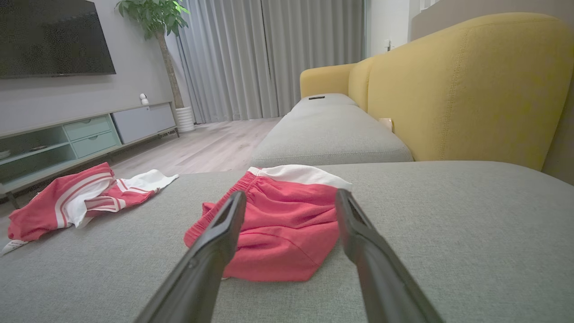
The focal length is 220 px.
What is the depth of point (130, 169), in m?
2.01
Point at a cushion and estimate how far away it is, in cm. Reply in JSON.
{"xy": [471, 218], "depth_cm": 28.0}
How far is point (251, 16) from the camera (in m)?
3.44
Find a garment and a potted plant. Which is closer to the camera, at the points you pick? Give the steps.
Garment: at (289, 228), depth ≈ 22.7 cm
Potted plant: at (156, 14), depth ≈ 280.4 cm
Comparison: 22.7 < 280.4
Answer: garment
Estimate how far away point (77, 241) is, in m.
0.34
